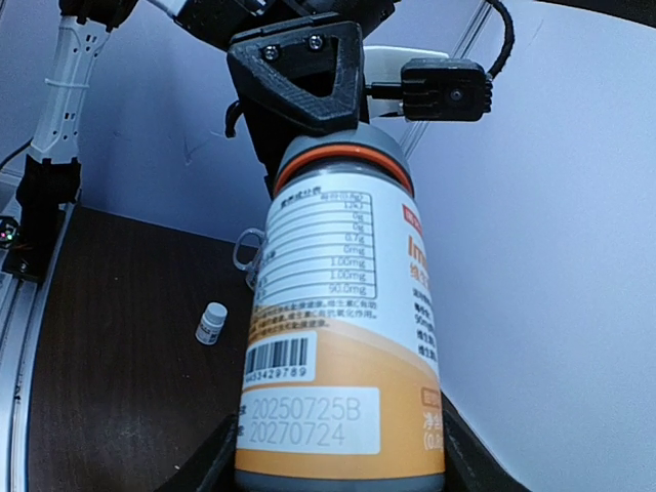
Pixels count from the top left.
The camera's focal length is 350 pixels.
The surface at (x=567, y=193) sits 581 millimetres from the camera.
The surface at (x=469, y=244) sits 735 millimetres from the camera.
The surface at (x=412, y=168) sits 915 millimetres from the camera.
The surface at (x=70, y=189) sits 392 millimetres from the camera.
